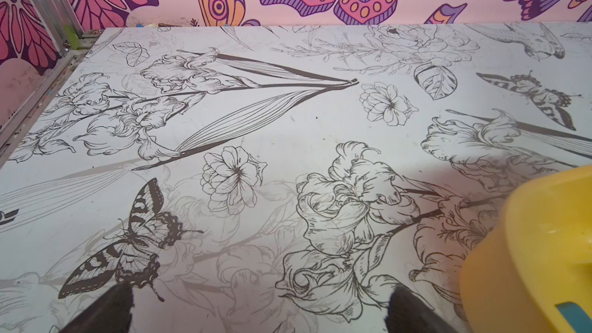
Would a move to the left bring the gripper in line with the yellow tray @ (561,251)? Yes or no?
no

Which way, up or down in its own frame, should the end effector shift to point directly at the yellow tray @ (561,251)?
down

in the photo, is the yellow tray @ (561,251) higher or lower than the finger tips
higher

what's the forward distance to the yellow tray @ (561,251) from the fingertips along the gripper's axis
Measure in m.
0.065 m

